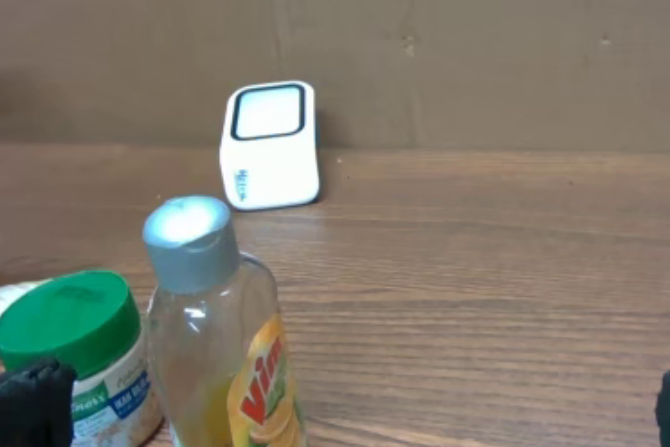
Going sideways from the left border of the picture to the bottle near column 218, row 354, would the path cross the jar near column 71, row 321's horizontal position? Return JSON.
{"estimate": "yes"}

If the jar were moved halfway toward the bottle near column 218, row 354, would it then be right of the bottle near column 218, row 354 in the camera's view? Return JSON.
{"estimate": "no"}

